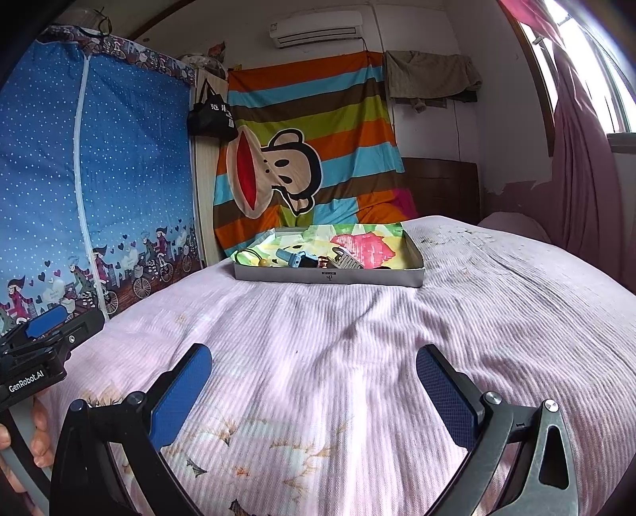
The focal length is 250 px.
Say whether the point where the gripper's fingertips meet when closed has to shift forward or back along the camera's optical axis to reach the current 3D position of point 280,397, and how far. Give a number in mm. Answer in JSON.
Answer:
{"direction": "forward", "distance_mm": 53}

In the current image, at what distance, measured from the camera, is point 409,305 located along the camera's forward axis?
0.30 metres

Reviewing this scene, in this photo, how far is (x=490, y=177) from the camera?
133.5 cm

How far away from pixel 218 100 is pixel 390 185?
49.11 inches

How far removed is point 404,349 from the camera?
24.2 centimetres

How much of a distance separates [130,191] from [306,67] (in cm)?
161.5

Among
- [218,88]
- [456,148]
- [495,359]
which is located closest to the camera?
[495,359]

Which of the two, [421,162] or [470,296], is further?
[421,162]

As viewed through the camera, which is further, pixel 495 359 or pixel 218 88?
pixel 218 88

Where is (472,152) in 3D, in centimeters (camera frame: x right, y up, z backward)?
(123.4, 97.1, -142.8)

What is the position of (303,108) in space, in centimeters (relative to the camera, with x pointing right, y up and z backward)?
(-7.6, 125.0, -151.1)

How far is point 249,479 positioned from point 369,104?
6.491ft

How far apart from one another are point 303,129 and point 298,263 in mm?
1552

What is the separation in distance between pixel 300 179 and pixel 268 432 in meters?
1.63

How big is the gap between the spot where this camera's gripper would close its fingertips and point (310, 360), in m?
0.12

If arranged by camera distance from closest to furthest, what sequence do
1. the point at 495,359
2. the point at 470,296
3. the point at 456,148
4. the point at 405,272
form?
the point at 495,359 → the point at 470,296 → the point at 405,272 → the point at 456,148

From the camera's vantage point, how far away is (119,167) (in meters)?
0.69

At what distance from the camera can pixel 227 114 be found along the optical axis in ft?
3.98

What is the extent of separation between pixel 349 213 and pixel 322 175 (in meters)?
0.38

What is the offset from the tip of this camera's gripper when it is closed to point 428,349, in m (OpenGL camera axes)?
(0.051, 0.003, 0.031)

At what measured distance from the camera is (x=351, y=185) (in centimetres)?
149.8

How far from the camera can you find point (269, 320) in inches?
12.07

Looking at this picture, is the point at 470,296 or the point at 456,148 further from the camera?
the point at 456,148

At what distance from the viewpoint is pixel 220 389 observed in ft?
0.60

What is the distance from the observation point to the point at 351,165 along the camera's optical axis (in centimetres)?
151.1

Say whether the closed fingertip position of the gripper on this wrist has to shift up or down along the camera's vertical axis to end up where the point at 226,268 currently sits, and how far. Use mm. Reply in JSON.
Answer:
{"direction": "up", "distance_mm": 54}

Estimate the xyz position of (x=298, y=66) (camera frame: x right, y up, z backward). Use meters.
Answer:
(-0.122, 1.667, -1.405)
